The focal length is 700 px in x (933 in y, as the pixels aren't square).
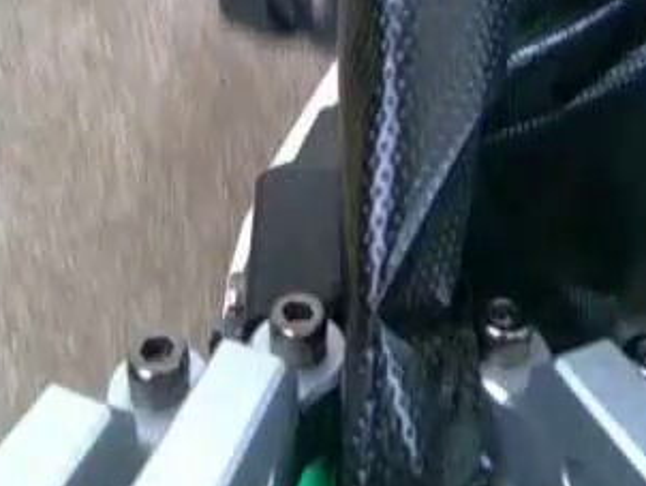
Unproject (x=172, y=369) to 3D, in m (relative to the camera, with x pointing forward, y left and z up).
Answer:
(0.092, 0.020, -0.012)

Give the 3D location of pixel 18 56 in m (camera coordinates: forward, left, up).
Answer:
(0.340, 0.154, 0.071)

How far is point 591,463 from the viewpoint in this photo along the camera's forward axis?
3.15 inches

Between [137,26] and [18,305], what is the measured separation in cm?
12.9

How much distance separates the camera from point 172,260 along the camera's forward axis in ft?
1.17

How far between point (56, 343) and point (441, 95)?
0.909 ft

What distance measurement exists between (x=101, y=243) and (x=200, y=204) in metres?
0.05

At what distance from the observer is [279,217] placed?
0.12 m

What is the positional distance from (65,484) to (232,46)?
0.34 m

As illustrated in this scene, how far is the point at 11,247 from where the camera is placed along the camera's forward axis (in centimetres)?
32.2

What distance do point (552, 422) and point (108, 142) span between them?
306 millimetres

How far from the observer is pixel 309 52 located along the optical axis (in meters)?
0.42

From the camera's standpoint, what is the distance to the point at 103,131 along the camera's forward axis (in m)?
0.35

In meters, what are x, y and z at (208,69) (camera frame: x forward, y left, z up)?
(0.387, 0.065, 0.074)

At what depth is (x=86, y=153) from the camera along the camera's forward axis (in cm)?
34.6

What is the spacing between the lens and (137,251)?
34.9 centimetres

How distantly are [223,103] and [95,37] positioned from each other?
7.5cm

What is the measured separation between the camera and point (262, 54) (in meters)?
0.40
